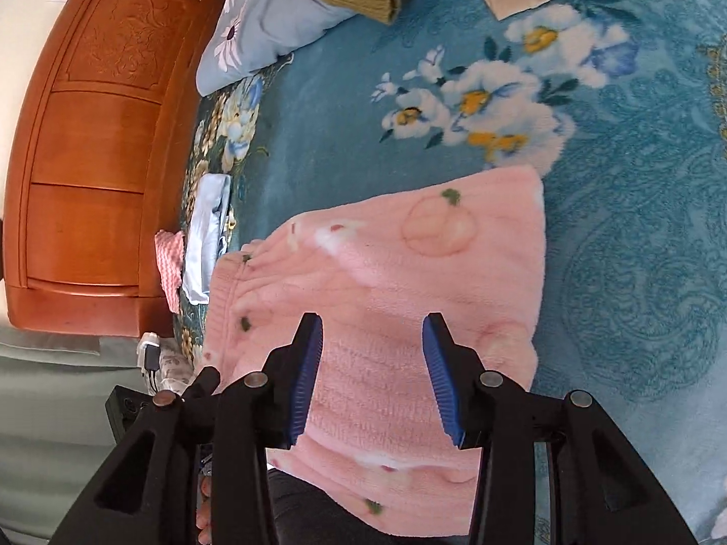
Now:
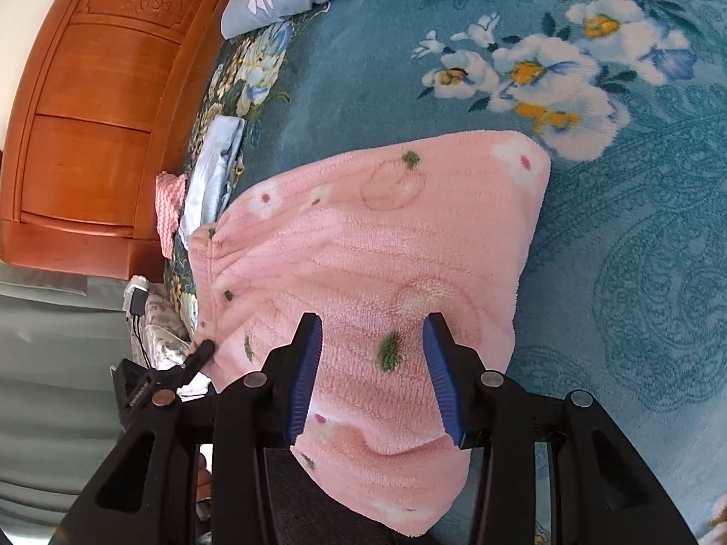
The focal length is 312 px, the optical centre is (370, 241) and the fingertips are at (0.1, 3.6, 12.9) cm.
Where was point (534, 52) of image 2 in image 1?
[479, 79]
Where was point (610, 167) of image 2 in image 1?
[561, 180]
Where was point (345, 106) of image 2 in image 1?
[317, 157]
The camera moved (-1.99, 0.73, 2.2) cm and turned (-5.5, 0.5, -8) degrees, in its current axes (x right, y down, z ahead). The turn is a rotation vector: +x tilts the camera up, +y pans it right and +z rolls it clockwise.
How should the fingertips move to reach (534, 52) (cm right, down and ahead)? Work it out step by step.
Match in image 1: (479, 79)
Lens distortion: too large to triangulate
Depth ≈ 17.2 cm
Right of the camera ≈ 12.0 cm
Down from the camera ≈ -13.8 cm
From the fingertips = (right, down, depth) − fingertips = (12.0, -13.8, 17.2) − (0.1, 3.6, 12.9) = (11.9, -17.4, 4.3) cm
Between the fingers? no
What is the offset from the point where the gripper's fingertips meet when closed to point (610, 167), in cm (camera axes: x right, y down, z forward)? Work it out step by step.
Match in image 1: (561, 180)
Lens distortion: too large to triangulate
Depth ≈ 13.9 cm
Right of the camera ≈ 14.2 cm
Down from the camera ≈ -4.4 cm
From the fingertips = (right, down, depth) − fingertips = (14.2, -4.4, 13.9) − (0.1, 3.6, 12.9) = (14.1, -8.0, 1.0) cm
Between the fingers? no
